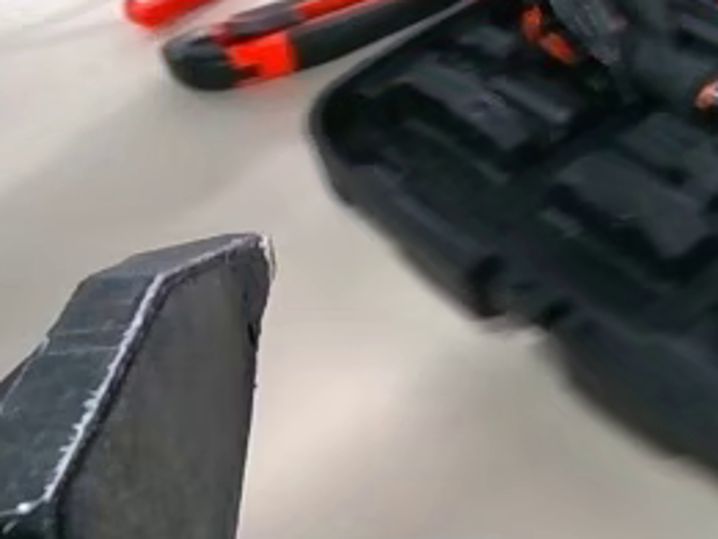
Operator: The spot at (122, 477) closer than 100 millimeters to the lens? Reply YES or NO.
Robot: YES.
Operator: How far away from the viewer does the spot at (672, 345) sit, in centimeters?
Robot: About 29.3 centimeters.
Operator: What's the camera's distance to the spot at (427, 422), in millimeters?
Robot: The depth is 310 millimeters.
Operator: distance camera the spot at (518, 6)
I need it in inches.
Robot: Around 16.0 inches.
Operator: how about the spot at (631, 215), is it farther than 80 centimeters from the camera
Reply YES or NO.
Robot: NO.
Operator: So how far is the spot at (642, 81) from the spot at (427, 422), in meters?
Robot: Straight line: 0.142 meters.
